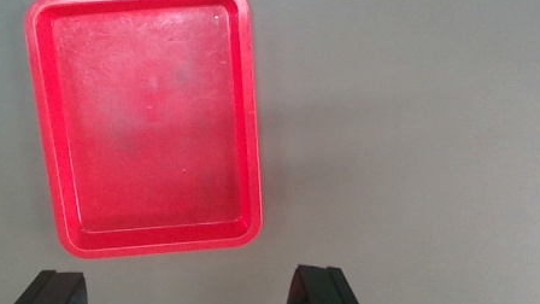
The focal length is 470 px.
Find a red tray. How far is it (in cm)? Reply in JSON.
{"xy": [141, 70], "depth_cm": 58.4}
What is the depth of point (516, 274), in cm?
66.1
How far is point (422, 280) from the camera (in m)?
0.660
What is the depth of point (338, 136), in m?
0.611
